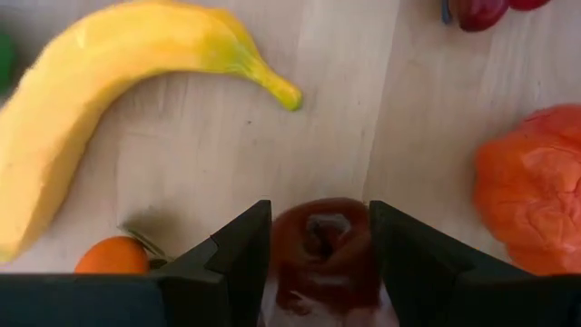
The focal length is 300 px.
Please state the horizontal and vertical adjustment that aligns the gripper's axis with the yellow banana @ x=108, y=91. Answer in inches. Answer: Left: 3.7 inches, then up: 1.7 inches
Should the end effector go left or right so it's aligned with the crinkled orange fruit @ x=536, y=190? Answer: Right
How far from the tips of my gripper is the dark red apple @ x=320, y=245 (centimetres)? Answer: 1.1 centimetres
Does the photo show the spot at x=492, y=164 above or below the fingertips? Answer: Above
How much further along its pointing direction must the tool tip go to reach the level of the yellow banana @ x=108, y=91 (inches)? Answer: 1.5 inches
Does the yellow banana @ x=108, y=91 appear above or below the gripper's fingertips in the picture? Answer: Above
